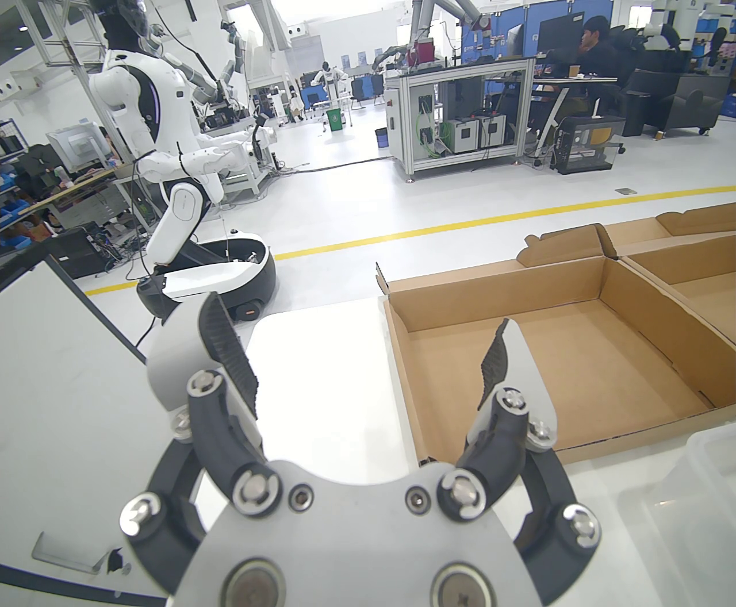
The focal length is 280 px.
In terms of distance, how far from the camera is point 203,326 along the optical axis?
9.3 centimetres

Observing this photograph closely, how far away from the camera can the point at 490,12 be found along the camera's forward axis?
7.730 feet

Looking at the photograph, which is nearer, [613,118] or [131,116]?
[131,116]

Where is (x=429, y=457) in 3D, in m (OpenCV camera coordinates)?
(0.058, 0.120, 0.216)

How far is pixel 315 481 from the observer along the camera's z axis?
6.1 cm

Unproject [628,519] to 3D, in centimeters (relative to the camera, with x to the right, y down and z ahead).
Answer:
(22.4, 17.6, 20.1)

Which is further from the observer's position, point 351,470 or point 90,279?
point 90,279

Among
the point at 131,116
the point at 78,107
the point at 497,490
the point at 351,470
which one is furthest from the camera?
the point at 78,107

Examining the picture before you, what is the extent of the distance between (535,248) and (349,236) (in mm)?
1728

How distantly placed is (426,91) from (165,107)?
231.9 cm

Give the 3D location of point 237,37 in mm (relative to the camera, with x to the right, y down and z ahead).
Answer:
(-1437, -3239, 3081)

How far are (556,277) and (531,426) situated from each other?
0.38 m

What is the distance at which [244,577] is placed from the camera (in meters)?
0.05

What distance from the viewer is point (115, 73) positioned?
2.764ft

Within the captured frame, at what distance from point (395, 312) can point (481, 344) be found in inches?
4.81

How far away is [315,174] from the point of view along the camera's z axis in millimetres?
3509

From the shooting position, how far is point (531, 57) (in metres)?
2.27

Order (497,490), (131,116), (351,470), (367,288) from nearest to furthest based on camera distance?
(497,490), (351,470), (131,116), (367,288)

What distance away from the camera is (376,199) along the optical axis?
8.458 feet

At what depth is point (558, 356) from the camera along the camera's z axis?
1.083ft

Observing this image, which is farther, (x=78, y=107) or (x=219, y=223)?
(x=78, y=107)

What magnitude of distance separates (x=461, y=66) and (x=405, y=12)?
9.721ft

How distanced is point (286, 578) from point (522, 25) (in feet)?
13.09
